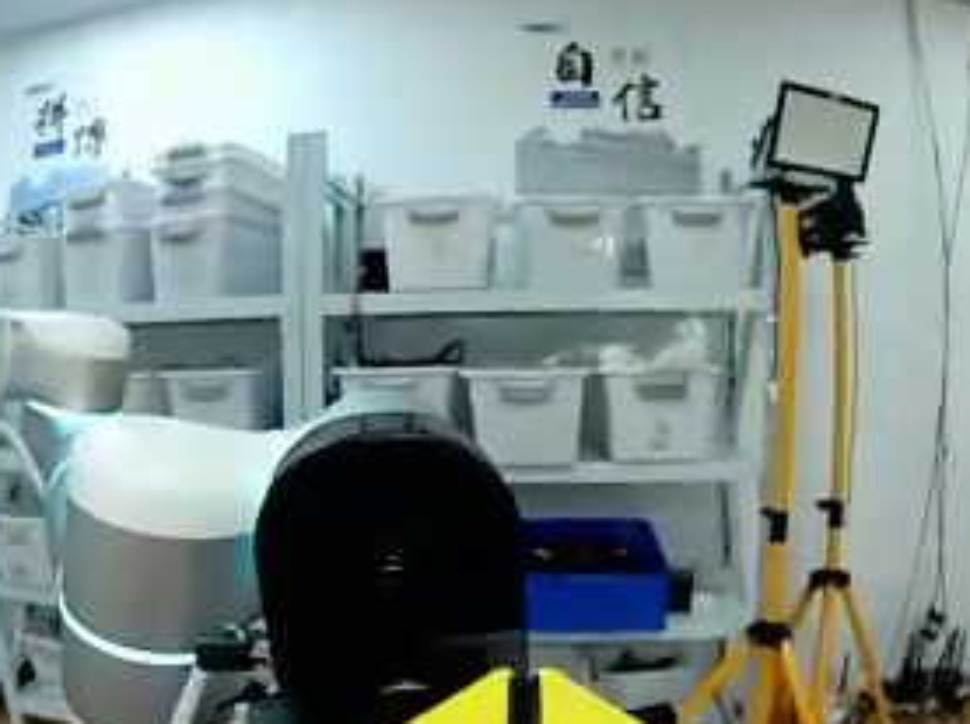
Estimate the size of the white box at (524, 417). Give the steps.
Actual span ≈ 24.4 cm
Edges: (474, 417), (579, 417)
Span in pixels = 579 - 474 = 105 px
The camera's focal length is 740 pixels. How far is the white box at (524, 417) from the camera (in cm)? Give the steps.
Depth = focal length * actual span / span in pixels = 740 * 24.4 / 105 = 172.0 cm
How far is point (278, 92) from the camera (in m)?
2.262
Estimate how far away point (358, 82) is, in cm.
226.0
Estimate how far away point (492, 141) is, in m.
2.272
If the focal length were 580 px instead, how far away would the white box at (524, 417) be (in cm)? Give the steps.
Depth = focal length * actual span / span in pixels = 580 * 24.4 / 105 = 134.8 cm
